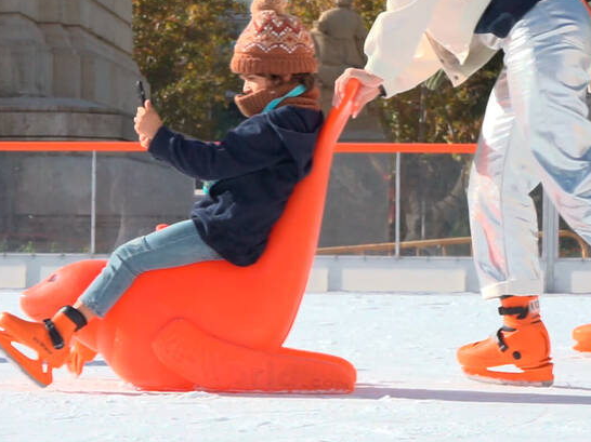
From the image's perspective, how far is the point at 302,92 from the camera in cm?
655

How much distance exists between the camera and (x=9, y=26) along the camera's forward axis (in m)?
27.4

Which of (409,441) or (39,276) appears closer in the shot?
(409,441)

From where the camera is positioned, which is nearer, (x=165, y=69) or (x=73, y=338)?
(x=73, y=338)

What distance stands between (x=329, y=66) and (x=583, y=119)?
2250 cm

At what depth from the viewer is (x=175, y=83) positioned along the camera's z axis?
5914 cm

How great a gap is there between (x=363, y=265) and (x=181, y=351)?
980 centimetres

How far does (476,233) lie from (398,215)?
30.4 ft

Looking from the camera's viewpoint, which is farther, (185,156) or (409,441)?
(185,156)

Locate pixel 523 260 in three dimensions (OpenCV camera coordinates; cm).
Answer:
(67, 12, 686)

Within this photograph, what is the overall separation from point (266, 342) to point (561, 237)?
9.65 meters

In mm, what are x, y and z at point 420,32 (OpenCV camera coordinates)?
(351, -529, 6567)

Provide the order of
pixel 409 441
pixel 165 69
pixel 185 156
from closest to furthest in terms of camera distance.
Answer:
pixel 409 441
pixel 185 156
pixel 165 69

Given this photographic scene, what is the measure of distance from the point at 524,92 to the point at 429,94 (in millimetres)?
36933

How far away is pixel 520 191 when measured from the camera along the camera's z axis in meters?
6.91

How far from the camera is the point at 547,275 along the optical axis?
15.8 meters

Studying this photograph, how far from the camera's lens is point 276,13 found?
22.0 feet

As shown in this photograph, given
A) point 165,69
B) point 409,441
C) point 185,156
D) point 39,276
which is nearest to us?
point 409,441

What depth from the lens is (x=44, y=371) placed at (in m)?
6.44

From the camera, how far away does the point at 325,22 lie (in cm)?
2953

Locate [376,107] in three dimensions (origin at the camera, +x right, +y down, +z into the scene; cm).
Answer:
(137, -194, 3982)

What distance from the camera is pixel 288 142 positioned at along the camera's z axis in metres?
6.29

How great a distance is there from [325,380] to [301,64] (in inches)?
35.0
